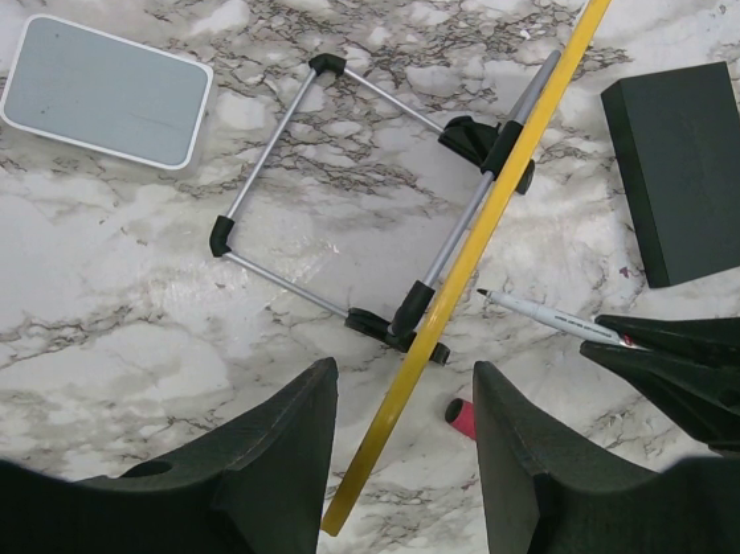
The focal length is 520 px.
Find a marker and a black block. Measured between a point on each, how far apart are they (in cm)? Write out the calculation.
Marker: pixel (565, 323), depth ≈ 27.5 cm
Black block: pixel (675, 122), depth ≈ 38.6 cm
Offset in the image plane ≈ 18.5 cm
Depth offset = 38.6 - 27.5 = 11.1 cm
Total distance = sqrt(offset in the image plane^2 + depth offset^2) = sqrt(18.5^2 + 11.1^2) = 21.6 cm
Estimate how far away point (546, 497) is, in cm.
6.2
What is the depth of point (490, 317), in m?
0.375
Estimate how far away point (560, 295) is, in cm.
38.9
